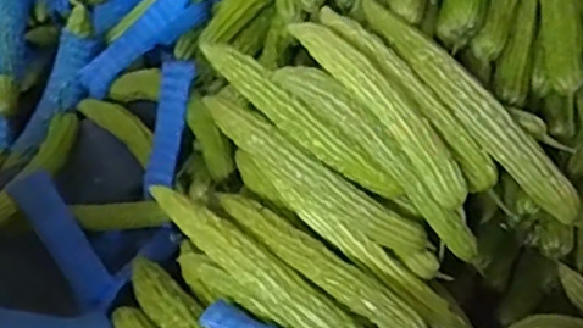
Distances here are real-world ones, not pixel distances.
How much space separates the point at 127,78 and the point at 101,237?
25.9 centimetres

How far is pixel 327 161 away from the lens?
0.832 meters

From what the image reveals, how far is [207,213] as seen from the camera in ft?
2.760

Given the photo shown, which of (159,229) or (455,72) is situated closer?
(455,72)

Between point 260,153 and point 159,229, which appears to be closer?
point 260,153

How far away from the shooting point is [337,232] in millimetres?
840

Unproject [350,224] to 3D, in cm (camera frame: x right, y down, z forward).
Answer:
(7.0, 7.2, 82.8)

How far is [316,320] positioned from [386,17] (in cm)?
37.5

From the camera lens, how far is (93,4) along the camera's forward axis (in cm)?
122.0

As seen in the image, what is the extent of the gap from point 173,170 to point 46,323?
288 millimetres

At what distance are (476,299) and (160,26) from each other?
0.640 meters

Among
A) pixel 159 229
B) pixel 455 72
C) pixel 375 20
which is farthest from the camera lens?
pixel 159 229

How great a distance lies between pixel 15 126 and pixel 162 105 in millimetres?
289

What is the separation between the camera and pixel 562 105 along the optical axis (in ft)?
2.871

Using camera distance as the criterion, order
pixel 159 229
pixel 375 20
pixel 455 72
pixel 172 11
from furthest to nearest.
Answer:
1. pixel 172 11
2. pixel 159 229
3. pixel 375 20
4. pixel 455 72

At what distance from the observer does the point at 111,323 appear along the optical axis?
2.931ft

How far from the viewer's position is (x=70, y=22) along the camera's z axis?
116.7 cm

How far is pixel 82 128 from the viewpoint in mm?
1168

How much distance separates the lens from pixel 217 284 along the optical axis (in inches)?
33.92

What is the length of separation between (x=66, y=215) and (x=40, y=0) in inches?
15.79

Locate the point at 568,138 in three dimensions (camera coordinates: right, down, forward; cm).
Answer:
(33.4, -3.0, 83.8)

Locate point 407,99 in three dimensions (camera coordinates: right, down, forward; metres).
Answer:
(0.131, -0.071, 0.792)
